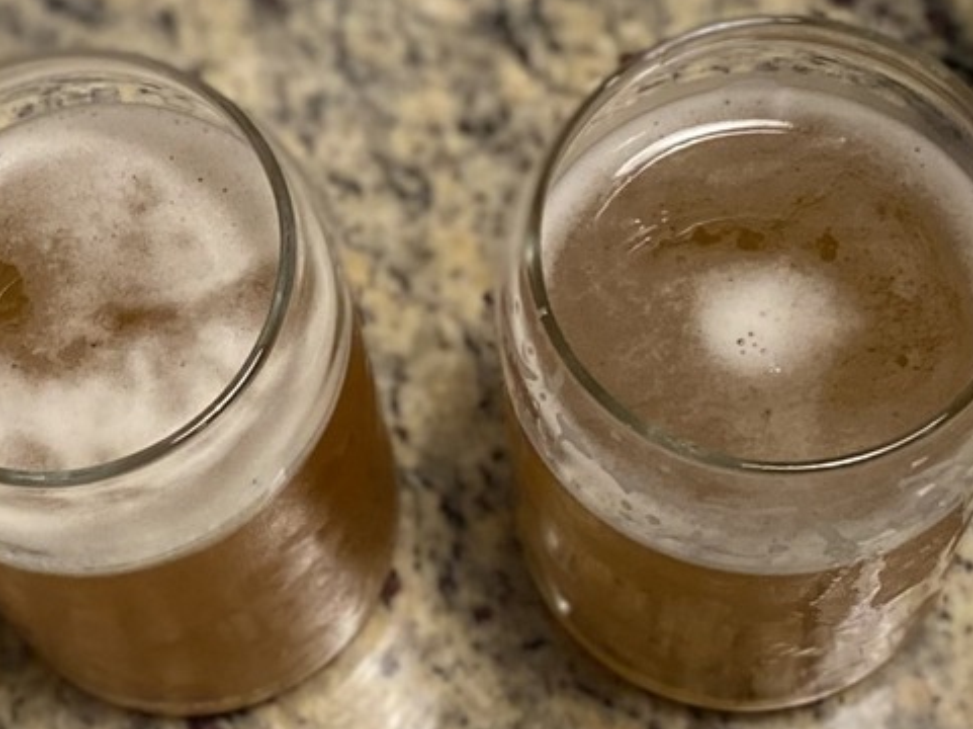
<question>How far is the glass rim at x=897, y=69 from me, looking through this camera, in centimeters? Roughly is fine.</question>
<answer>Approximately 45 centimeters</answer>
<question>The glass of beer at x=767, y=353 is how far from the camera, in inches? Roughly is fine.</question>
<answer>Approximately 18 inches</answer>
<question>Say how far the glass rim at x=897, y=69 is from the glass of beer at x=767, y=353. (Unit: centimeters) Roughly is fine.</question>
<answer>Approximately 5 centimeters</answer>
